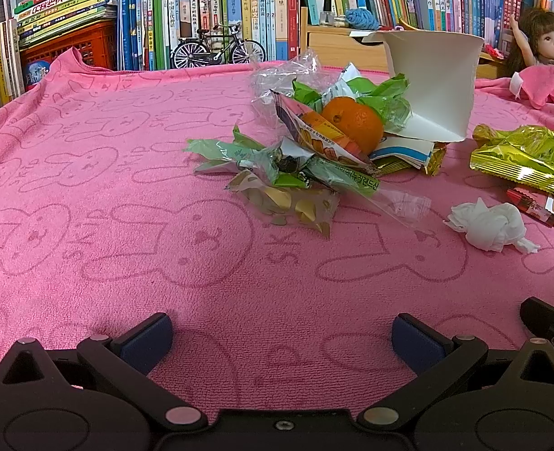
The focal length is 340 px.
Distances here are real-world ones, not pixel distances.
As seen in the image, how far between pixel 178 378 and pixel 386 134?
0.811ft

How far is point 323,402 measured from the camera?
0.120 meters

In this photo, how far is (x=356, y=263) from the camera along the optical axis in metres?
0.181

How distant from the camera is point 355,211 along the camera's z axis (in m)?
0.218

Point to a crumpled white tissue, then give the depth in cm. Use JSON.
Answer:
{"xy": [490, 225], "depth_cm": 17.6}

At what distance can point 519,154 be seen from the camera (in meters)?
0.197

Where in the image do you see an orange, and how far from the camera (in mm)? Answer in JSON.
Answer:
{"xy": [354, 121], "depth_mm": 243}

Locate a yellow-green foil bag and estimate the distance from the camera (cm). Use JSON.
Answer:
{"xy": [539, 168], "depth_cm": 19.1}

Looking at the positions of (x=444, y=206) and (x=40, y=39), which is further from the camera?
(x=40, y=39)

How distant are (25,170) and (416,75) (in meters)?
0.402

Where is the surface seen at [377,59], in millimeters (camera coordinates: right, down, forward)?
(188, -314, 569)

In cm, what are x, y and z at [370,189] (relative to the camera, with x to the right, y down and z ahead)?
(6.0, -2.3, 21.2)

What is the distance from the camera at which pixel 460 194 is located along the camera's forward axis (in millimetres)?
237

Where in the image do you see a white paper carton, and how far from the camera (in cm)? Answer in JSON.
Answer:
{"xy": [435, 83], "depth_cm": 25.1}

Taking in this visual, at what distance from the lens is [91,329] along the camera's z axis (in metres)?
0.145

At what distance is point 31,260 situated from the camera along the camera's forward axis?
0.595ft

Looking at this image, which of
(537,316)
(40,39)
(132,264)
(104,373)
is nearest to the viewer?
(104,373)

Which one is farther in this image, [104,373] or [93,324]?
[93,324]

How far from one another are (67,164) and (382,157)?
29.3 centimetres

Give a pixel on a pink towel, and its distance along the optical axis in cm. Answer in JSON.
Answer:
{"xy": [61, 205], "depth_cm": 22.9}

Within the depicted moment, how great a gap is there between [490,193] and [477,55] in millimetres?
112

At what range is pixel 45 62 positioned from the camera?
1.651ft

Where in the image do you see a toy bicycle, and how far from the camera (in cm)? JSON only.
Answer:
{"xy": [219, 49], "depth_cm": 57.5}
